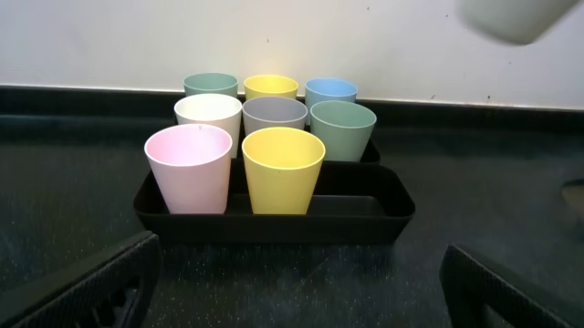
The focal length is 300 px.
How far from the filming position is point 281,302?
0.237 m

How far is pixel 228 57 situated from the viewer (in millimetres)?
444

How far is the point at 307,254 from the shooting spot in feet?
0.914

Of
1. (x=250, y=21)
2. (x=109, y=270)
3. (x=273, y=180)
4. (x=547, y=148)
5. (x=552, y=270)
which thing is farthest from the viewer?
(x=547, y=148)

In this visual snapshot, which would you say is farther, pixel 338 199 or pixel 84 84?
pixel 84 84

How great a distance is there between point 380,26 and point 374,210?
270mm

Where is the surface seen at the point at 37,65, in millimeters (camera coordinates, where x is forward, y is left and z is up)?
(437, 369, 149)

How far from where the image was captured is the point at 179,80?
461 millimetres

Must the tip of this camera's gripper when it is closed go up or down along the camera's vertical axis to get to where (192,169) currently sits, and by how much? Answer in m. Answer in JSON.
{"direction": "up", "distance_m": 0.032}

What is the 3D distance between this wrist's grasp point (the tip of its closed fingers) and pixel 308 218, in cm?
16.9

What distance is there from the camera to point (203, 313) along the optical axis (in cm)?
22.5

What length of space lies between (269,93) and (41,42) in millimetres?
342

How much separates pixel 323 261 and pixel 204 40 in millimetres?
348

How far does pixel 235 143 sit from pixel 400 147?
260 millimetres

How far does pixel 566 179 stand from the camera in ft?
1.367

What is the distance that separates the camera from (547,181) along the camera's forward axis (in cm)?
40.6

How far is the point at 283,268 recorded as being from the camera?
26.5cm

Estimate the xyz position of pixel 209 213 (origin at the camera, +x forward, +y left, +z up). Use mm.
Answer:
(279, 72, -46)

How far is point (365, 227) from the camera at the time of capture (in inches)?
10.86

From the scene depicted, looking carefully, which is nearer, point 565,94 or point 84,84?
point 84,84

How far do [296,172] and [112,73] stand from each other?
37.1 cm

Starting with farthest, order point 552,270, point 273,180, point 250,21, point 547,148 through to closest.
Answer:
point 547,148 > point 250,21 > point 552,270 > point 273,180

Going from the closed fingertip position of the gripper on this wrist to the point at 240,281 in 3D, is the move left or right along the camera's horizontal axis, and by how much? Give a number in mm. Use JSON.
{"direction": "left", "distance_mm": 39}

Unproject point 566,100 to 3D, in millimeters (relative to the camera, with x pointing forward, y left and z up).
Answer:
(513, -491, 112)

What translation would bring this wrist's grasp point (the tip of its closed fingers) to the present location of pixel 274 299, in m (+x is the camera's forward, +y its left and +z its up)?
(0.142, 0.009, -0.073)

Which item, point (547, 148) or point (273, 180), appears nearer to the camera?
point (273, 180)
